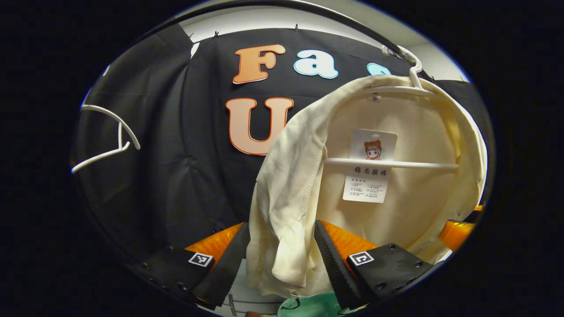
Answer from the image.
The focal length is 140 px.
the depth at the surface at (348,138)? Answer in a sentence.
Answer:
From the viewpoint of this photo, the surface at (348,138) is 13.9 cm away.
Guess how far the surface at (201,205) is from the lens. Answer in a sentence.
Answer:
The surface at (201,205) has a depth from the camera of 71.1 cm.
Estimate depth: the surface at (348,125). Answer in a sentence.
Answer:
The camera sees the surface at (348,125) at a depth of 13.6 cm.
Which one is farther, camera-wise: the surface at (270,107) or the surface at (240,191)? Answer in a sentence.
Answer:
Between the surface at (240,191) and the surface at (270,107), the one that lies farther from the camera is the surface at (240,191).
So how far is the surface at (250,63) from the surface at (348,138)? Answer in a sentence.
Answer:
The distance from the surface at (250,63) to the surface at (348,138) is 83.6 cm.
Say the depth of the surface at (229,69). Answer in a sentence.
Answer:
The camera depth at the surface at (229,69) is 63.7 cm.
